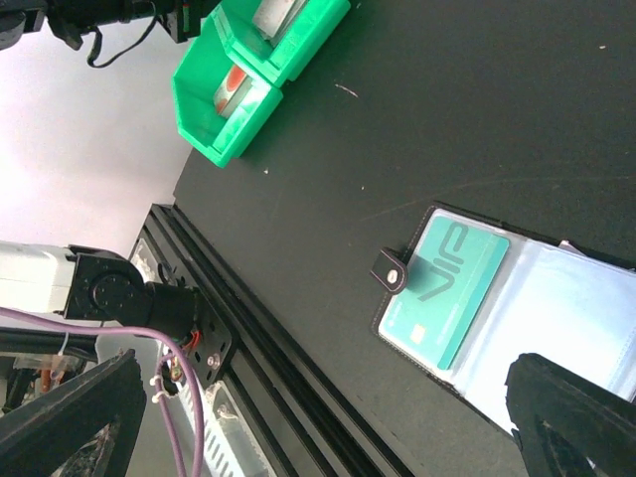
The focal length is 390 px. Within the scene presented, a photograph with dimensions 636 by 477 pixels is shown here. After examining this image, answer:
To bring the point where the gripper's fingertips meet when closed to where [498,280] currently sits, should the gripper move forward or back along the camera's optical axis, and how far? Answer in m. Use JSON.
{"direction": "forward", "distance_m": 0.126}

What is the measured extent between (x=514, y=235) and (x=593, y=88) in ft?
0.307

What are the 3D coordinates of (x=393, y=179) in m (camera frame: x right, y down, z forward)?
(0.063, -0.048, 0.309)

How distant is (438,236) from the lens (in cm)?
25.6

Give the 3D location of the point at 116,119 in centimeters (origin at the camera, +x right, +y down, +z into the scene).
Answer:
(-31.3, -19.1, 61.2)

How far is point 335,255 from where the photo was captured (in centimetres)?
33.3

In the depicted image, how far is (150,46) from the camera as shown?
59.6cm

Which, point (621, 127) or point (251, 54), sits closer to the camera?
point (621, 127)

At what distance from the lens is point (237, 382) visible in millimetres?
387

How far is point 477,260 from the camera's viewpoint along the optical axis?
23.1 cm

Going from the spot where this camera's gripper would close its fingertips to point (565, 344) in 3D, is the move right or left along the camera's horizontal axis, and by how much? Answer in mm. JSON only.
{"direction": "right", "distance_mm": 121}

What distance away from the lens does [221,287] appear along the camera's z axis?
45.3 centimetres

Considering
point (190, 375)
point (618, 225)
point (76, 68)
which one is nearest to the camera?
point (618, 225)

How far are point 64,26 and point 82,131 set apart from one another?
29.1 centimetres

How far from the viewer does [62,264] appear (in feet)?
1.149

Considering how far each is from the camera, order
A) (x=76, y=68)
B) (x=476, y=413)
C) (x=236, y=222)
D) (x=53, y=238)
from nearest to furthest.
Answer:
(x=476, y=413) → (x=236, y=222) → (x=76, y=68) → (x=53, y=238)

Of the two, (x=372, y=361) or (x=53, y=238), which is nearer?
(x=372, y=361)

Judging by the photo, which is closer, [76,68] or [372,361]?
[372,361]

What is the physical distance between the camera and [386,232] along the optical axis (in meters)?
0.300

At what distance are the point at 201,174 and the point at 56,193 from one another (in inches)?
9.54

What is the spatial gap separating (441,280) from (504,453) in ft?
0.323

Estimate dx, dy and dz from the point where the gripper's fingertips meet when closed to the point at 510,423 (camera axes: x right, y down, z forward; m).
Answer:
(0.100, 0.063, 0.106)

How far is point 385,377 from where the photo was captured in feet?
0.874

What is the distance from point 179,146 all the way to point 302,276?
1.443 ft

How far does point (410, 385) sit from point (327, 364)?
0.254 feet

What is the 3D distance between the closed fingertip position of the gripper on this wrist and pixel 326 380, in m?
0.224

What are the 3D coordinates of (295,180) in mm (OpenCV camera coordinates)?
(-19, -61, 403)
